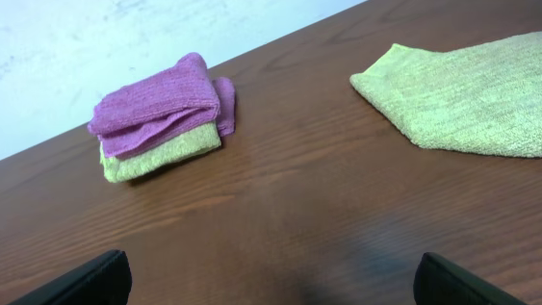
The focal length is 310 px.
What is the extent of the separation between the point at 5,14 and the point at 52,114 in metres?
0.180

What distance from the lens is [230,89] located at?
0.457m

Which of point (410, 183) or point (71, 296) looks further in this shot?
point (410, 183)

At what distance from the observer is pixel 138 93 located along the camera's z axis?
0.378 m

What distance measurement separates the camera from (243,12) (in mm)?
568

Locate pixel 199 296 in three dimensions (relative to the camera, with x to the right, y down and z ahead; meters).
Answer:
(-0.060, 0.121, 0.258)

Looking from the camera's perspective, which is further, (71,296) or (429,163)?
(429,163)

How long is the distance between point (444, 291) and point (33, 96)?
706 mm

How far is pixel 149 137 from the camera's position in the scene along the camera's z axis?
35.9 cm

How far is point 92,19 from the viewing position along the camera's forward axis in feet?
1.720

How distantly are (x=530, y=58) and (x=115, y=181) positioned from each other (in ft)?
1.509

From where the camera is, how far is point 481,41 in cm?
38.0

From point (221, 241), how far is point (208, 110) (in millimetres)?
158

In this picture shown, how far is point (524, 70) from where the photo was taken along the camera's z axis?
30.0cm

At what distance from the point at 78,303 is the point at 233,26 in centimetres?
57.4

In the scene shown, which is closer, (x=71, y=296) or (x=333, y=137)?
(x=71, y=296)

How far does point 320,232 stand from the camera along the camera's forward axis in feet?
0.868

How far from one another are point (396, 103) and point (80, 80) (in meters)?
0.550

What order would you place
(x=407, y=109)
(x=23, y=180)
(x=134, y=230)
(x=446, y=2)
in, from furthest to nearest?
(x=23, y=180), (x=446, y=2), (x=134, y=230), (x=407, y=109)

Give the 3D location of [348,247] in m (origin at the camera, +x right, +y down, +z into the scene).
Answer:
(0.061, 0.076, 0.246)

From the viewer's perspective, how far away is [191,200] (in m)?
0.349

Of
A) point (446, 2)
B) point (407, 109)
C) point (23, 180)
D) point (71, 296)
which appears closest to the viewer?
point (71, 296)

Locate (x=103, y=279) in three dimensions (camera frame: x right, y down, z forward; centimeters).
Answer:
(-4.4, 3.3, 8.1)
